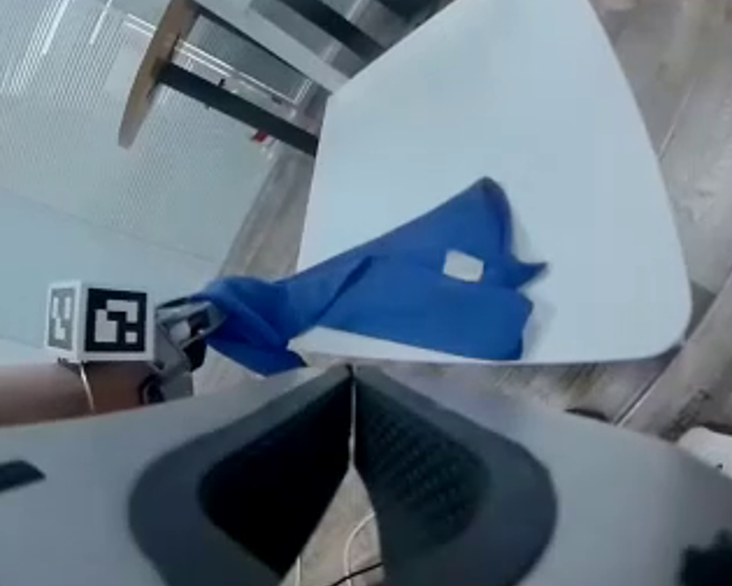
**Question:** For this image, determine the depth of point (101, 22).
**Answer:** 41.4 inches

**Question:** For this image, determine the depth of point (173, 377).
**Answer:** 12.4 inches

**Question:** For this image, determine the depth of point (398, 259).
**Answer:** 12.2 inches

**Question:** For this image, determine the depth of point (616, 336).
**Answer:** 7.1 inches

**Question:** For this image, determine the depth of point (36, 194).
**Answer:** 55.8 inches

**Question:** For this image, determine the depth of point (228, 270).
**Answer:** 80.9 inches

